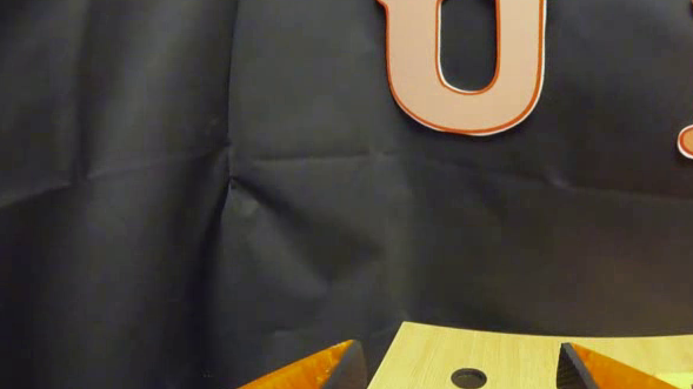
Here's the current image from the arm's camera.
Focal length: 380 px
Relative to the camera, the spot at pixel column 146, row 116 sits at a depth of 19.8 inches.
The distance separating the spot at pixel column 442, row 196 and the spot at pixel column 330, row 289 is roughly 12.6 inches.
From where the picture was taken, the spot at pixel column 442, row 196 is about 24.7 inches away.
